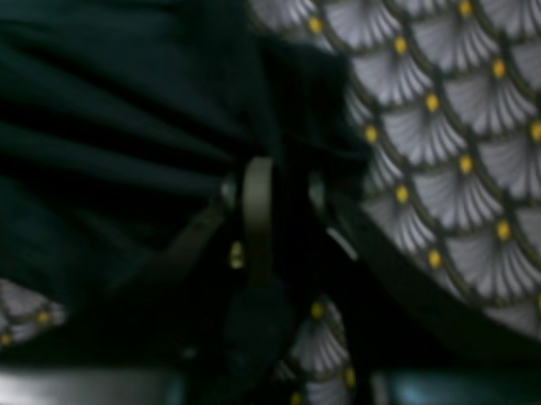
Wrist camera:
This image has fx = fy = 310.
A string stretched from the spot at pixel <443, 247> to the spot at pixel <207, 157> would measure 4.1 inches.
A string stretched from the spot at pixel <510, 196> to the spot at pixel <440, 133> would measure 1.4 inches.
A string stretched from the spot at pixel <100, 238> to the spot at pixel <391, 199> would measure 5.3 inches.
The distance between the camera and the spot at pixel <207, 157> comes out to 5.4 inches.
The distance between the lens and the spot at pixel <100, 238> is 5.9 inches.
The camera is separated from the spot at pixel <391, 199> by 4.9 inches.
